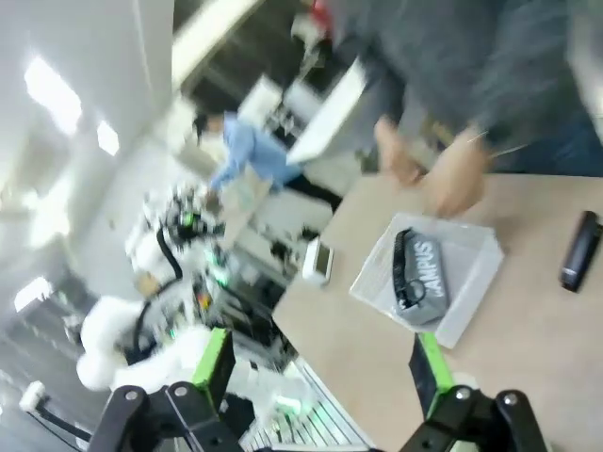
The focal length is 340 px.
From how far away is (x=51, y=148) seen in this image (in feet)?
7.566

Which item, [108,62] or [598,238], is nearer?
[598,238]

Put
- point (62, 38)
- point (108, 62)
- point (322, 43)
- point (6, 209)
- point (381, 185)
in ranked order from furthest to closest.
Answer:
point (322, 43)
point (108, 62)
point (6, 209)
point (62, 38)
point (381, 185)

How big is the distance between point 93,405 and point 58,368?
2.010 feet

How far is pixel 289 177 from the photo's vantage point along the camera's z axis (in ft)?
7.869

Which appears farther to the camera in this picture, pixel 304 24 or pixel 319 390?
pixel 304 24

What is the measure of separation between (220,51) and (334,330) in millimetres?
5500

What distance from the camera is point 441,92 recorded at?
645 mm

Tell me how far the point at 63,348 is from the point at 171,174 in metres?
3.016

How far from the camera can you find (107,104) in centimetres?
293.7

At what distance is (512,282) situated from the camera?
19.53 inches

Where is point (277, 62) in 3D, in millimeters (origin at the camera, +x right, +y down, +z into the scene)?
(-429, -2971, 5430)

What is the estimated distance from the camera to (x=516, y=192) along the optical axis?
1.905 ft

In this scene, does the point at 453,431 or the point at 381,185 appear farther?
the point at 381,185

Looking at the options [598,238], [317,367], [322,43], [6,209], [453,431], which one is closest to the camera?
[453,431]

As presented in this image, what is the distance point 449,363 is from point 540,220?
0.296m

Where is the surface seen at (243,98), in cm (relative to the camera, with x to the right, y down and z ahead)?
(-97.3, -224.8, 532.8)

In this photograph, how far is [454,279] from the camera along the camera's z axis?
60.9 centimetres

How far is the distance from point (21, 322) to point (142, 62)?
11.265 ft

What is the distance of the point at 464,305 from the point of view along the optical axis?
0.515m

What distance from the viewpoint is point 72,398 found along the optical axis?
9.143ft

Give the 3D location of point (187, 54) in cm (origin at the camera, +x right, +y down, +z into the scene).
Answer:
(-176.6, -275.7, 455.2)

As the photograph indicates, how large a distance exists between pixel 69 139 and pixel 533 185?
11.087 feet
